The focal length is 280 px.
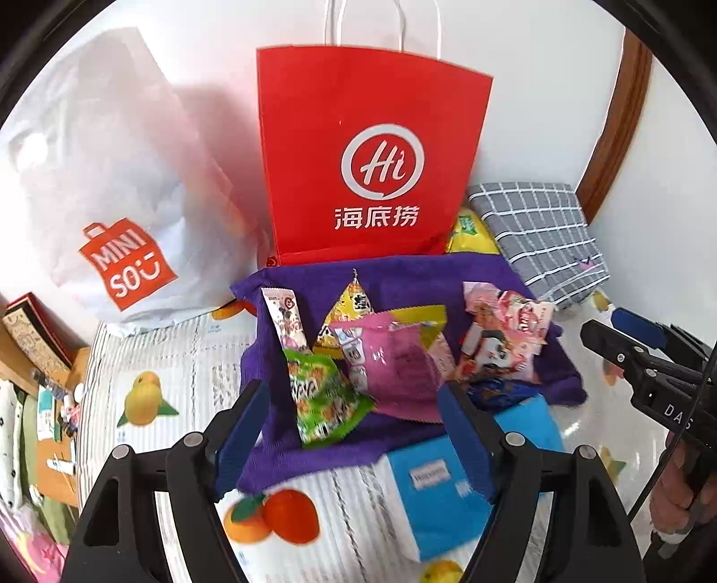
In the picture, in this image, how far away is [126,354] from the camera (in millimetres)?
250

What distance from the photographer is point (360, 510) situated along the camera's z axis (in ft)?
0.61

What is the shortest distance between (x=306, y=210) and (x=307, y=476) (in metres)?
0.25

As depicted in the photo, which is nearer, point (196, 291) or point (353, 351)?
point (353, 351)

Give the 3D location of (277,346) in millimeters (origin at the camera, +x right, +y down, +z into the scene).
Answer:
(-72, 34, 256)

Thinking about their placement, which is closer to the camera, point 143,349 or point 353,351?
point 353,351

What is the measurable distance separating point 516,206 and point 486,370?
1.049 ft

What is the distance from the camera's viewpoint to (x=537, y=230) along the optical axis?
384 millimetres

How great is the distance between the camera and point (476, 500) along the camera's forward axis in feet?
0.47

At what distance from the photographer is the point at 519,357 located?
0.21m

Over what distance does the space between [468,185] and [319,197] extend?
263mm

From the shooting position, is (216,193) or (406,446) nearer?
(406,446)

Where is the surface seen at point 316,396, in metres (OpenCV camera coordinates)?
(-0.027, 0.062, 0.194)

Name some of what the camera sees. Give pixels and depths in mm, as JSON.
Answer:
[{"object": "pink-and-yellow packet", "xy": [395, 359], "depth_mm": 208}, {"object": "red paper bag", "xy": [372, 148], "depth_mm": 222}, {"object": "green snack packet", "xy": [327, 399], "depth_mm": 196}, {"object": "panda wrapper", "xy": [493, 345], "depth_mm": 219}, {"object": "long white stick packet", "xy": [285, 319], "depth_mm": 263}, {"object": "purple towel", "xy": [403, 274], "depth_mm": 335}]

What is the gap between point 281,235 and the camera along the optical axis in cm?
27.9

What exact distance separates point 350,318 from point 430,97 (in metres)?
0.23

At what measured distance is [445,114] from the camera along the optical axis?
0.671ft

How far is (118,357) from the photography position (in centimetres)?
24.5
